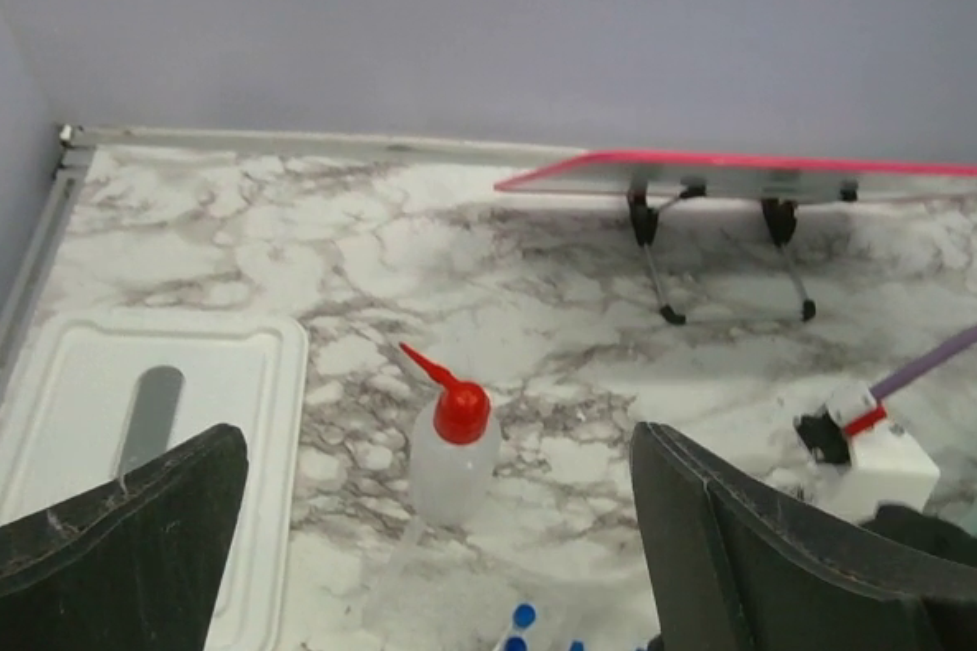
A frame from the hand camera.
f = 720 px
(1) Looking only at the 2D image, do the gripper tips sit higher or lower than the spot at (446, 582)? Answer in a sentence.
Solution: The gripper tips are higher in the 2D image.
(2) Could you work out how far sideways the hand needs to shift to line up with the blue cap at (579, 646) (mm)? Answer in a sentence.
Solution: That's 78 mm right.
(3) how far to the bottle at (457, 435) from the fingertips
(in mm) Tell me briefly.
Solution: approx 289 mm
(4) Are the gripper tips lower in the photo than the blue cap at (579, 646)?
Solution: No.
